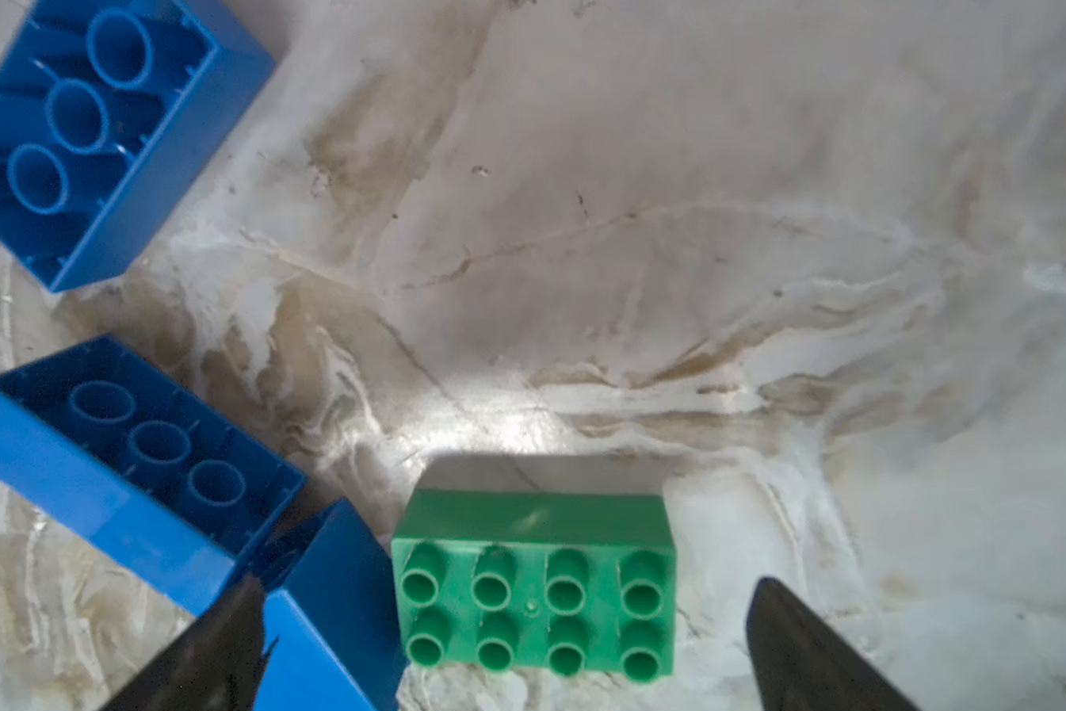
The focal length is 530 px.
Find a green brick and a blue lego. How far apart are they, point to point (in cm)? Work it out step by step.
Green brick: pixel (536, 579), depth ≈ 11.9 cm
Blue lego: pixel (124, 84), depth ≈ 10.2 cm
Gap across the image ≈ 12.6 cm
Depth gap = 11.9 - 10.2 = 1.7 cm
Straight-line distance = √(gap across the image² + depth gap²) = √(12.6² + 1.7²) = 12.7 cm
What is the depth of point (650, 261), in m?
0.118
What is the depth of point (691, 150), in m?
0.112
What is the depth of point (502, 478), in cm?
13.5
